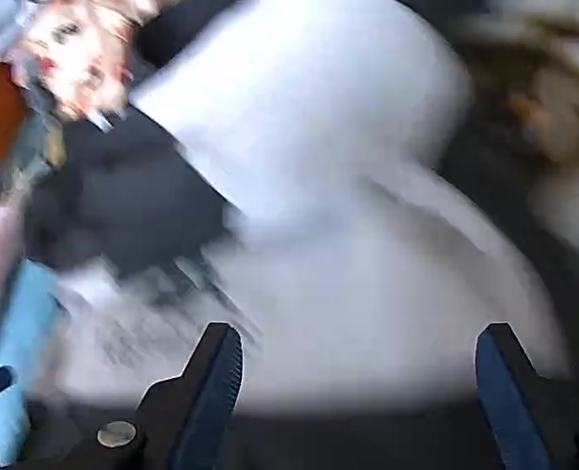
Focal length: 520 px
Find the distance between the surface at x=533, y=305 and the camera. 142mm.
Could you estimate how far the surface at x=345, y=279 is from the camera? 192mm.
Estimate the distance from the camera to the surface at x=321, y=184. 208mm.
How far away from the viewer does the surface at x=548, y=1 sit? 215mm.
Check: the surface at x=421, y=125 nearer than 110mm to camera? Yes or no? No.
